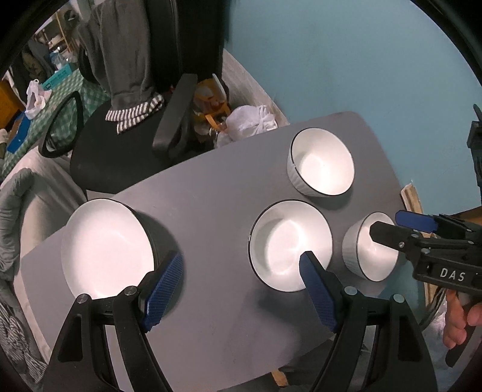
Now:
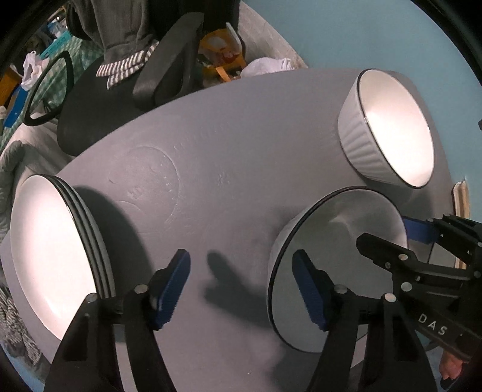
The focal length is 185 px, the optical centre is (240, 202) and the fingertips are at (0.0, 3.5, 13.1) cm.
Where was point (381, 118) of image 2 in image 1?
[318, 157]
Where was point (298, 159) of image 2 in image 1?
[261, 191]
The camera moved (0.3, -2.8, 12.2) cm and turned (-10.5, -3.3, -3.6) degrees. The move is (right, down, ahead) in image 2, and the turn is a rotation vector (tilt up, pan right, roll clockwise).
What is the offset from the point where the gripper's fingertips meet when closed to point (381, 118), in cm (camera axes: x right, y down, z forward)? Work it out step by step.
Match in image 1: (318, 157)
Lens distortion: too large to triangulate
Estimated depth ≈ 13.7 cm
Right of the camera ≈ 14.8 cm
Down from the camera ≈ -8.9 cm
From the fingertips = (right, down, depth) − fingertips = (14.8, -8.9, 13.7) − (0.0, 3.5, 13.1) = (14.8, -12.4, 0.6) cm
Between the fingers? no
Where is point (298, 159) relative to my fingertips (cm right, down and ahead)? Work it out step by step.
Match in image 1: (261, 191)
Lens distortion: too large to triangulate
Estimated depth ≈ 14.7 cm
Right of the camera ≈ 4.8 cm
Down from the camera ≈ -3.6 cm
From the fingertips = (right, down, depth) − fingertips = (4.8, -3.6, 14.7) − (0.0, 3.5, 13.1) = (4.8, -7.1, 1.6) cm
Between the fingers? no
